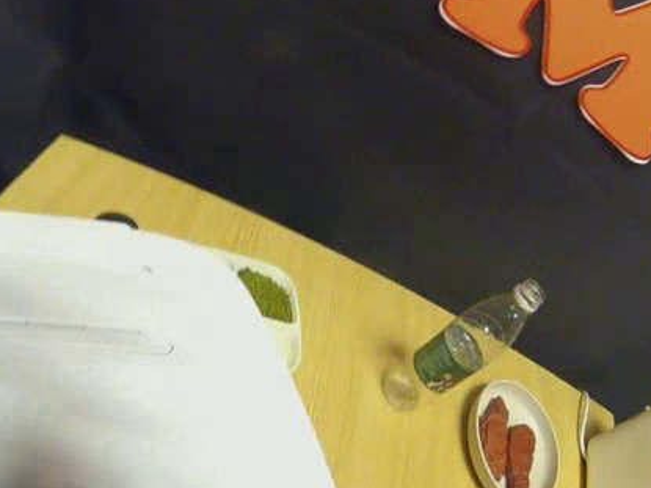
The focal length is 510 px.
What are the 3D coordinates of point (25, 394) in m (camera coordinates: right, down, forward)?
(-0.114, 0.068, 0.161)

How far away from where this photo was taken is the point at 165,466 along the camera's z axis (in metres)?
0.168

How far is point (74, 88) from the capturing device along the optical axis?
719 millimetres

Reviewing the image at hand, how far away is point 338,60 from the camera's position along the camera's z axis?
60.0 centimetres

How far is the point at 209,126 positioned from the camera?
685 mm

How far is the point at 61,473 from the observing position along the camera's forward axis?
5.63 inches

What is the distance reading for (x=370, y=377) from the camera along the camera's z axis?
57.5cm

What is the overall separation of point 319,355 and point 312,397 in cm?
6.5

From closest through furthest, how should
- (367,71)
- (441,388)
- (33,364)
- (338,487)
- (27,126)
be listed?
(33,364)
(338,487)
(441,388)
(367,71)
(27,126)

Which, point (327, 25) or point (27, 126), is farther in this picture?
point (27, 126)

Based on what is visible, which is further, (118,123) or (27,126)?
(27,126)

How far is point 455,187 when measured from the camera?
0.675 m

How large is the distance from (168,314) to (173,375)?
4.2 cm

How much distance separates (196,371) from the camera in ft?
0.712

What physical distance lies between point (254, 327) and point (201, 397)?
0.210 feet

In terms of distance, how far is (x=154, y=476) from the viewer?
0.531 feet

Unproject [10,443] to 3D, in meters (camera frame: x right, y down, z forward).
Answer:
(-0.109, 0.083, 0.141)

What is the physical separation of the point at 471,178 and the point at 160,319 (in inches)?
21.09

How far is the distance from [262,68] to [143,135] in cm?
23.1

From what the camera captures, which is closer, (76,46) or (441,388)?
(441,388)

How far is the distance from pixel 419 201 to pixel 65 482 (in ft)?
2.043

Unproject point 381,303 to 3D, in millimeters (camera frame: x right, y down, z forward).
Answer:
(82, 89, 703)

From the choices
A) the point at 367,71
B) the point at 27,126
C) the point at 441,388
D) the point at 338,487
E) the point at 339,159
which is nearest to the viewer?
the point at 338,487
